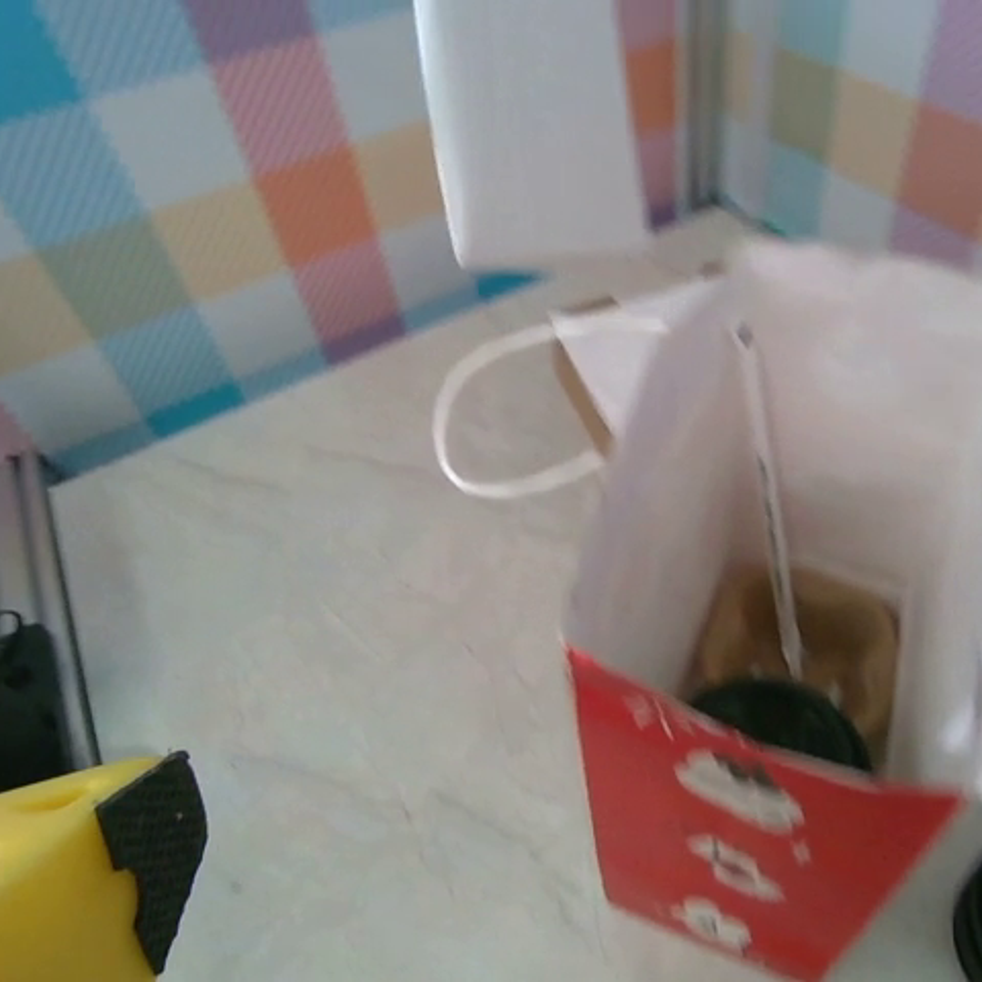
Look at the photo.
how far ahead of the gripper tips is the thin white stick seen at (x=749, y=363) along its axis
(Unit: inches)
Answer: 11.7
Is the thin white stick seen at (x=749, y=363) within 2 inches of the gripper's line of approach?
Answer: nope
